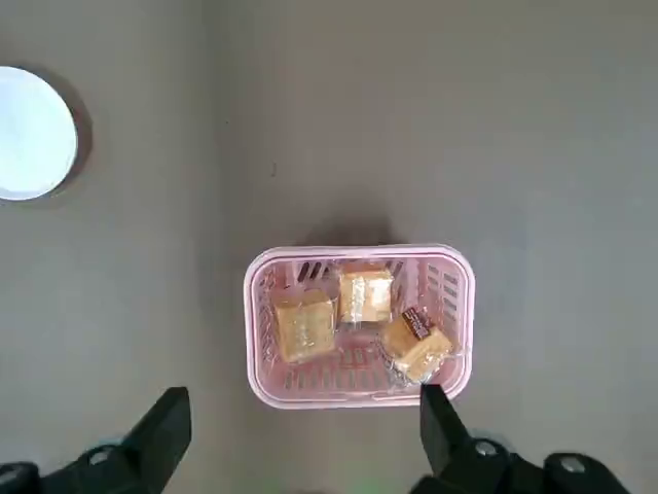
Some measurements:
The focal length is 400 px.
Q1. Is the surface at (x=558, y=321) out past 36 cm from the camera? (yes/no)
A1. yes

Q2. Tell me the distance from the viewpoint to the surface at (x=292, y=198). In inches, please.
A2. roughly 23.5 in

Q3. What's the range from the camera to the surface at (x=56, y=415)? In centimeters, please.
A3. roughly 64.0 cm

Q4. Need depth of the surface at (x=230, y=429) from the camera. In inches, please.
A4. roughly 25.6 in

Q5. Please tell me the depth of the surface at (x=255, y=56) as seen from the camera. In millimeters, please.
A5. roughly 566 mm

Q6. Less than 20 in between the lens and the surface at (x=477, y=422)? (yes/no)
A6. no

